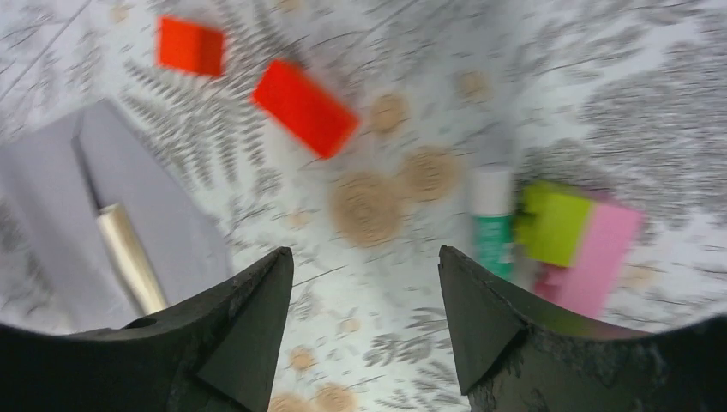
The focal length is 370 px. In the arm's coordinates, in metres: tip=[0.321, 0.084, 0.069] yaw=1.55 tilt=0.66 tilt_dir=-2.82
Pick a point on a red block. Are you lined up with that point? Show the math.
Red block: pixel (316, 118)
Going straight down, the gripper lands at: (396, 213)
Error right in the picture: about -0.034 m
Error up in the picture: about 0.053 m
Picture right, in the arm's axes = (cos(yaw), sin(yaw)) = (cos(1.55), sin(1.55)) = (0.021, 1.000)
Picture up, in the arm's axes = (-sin(yaw), cos(yaw)) = (-1.000, 0.021)
Move = error right * picture right + error up * picture up = -0.034 * (0.021, 1.000) + 0.053 * (-1.000, 0.021) = (-0.054, -0.033) m
New position = tip + move = (0.321, 0.084) + (-0.054, -0.033) = (0.267, 0.051) m
Length of the move = sqrt((-0.054)^2 + (-0.033)^2) = 0.063 m
Lined up (within 0.02 m)? 0.063 >= 0.02, so no
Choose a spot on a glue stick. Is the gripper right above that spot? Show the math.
Glue stick: pixel (490, 190)
Going straight down, the gripper lands at: (396, 213)
Error right in the picture: about 0.050 m
Error up in the picture: about 0.018 m
Picture right, in the arm's axes = (cos(yaw), sin(yaw)) = (cos(1.55), sin(1.55)) = (0.021, 1.000)
Picture up, in the arm's axes = (-sin(yaw), cos(yaw)) = (-1.000, 0.021)
Move = error right * picture right + error up * picture up = 0.050 * (0.021, 1.000) + 0.018 * (-1.000, 0.021) = (-0.017, 0.050) m
New position = tip + move = (0.321, 0.084) + (-0.017, 0.050) = (0.304, 0.134) m
Length of the move = sqrt((-0.017)^2 + 0.050^2) = 0.053 m
Lined up (within 0.02 m)? 0.053 >= 0.02, so no
